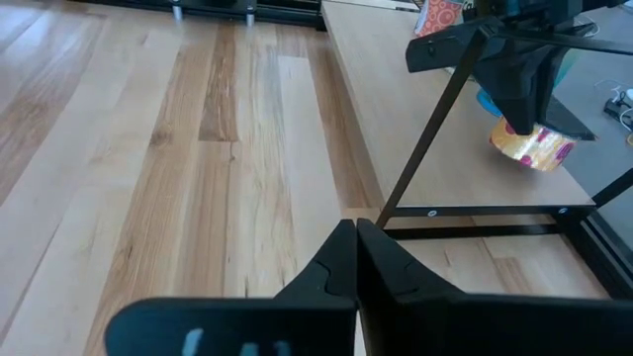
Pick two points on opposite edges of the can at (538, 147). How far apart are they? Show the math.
Physical span: about 6.7 cm
Endpoints: (493, 129), (564, 158)
Apparent span = sqrt((564 - 493)^2 + (158 - 129)^2) = 77 px
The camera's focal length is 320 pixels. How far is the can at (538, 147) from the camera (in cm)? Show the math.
Distance = focal length * physical span / apparent span = 320 * 6.7 / 77 = 27.8 cm
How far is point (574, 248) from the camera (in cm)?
30.3
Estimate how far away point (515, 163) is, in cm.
30.5
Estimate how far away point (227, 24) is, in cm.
49.3
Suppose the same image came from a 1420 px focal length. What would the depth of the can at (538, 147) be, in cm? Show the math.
Distance = focal length * physical span / apparent span = 1420 * 6.7 / 77 = 123.6 cm
